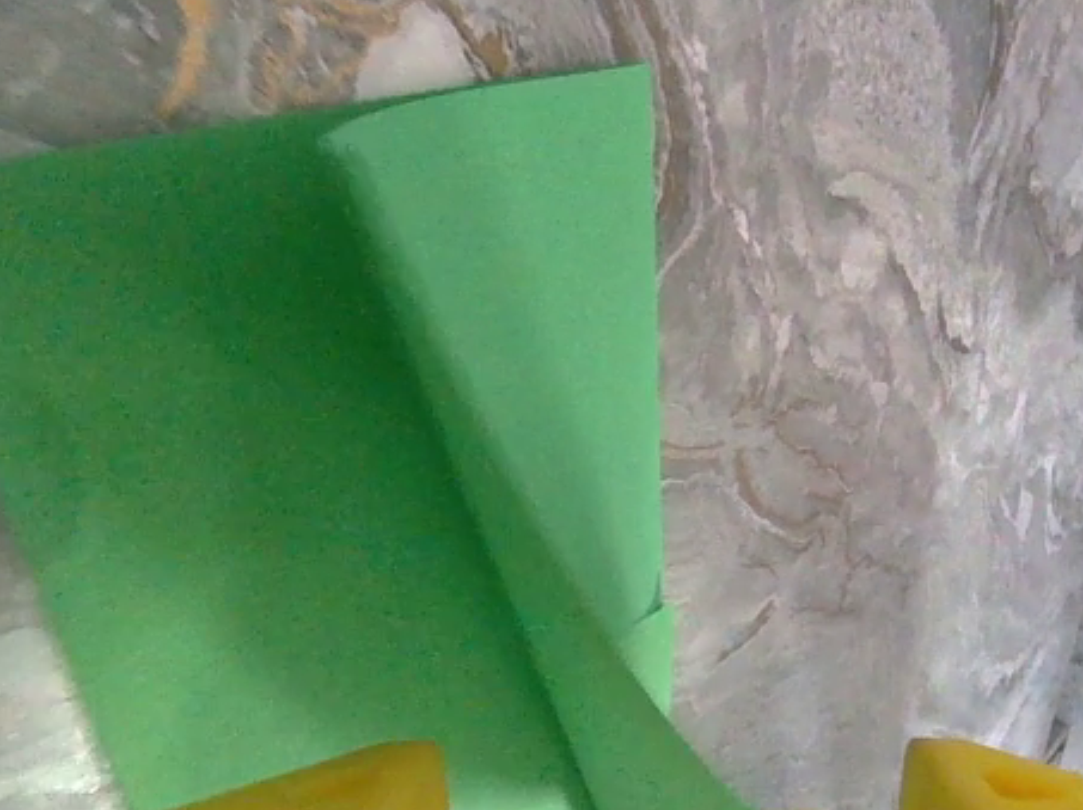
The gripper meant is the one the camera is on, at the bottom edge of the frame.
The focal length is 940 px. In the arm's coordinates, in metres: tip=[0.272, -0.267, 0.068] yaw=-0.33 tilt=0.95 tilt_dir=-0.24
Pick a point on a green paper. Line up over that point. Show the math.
Green paper: pixel (307, 373)
Spot straight below the gripper: (337, 621)
Gap right in the image ~ 0.000 m
Gap up in the image ~ 0.035 m
Image right, in the arm's axes = (cos(yaw), sin(yaw)) = (cos(-0.33), sin(-0.33)) = (0.946, -0.324)
Image up, in the arm's axes = (-sin(yaw), cos(yaw)) = (0.324, 0.946)
Move = gap right * image right + gap up * image up = 0.000 * (0.946, -0.324) + 0.035 * (0.324, 0.946) = (0.011, 0.033) m
Goal = tip + move = (0.272, -0.267) + (0.011, 0.033) = (0.283, -0.234) m
Distance to move = sqrt(0.011**2 + 0.033**2) = 0.035 m
Already lined up (within 0.02 m)? 0.035 >= 0.02, so no
